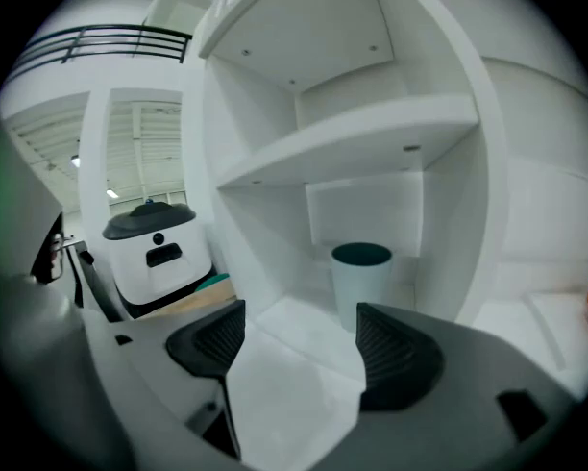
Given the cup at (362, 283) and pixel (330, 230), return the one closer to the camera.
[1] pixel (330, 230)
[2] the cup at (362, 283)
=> 2
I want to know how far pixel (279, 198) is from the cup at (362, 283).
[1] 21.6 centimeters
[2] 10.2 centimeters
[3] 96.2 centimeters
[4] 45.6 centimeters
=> 1
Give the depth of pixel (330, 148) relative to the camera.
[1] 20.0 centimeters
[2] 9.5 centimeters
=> 2
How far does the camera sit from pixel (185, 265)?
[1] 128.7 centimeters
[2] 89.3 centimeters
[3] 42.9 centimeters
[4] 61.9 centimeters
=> 4
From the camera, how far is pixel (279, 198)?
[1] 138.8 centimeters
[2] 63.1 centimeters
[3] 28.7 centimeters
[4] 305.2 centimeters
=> 3
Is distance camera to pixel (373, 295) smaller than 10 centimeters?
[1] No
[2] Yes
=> 1
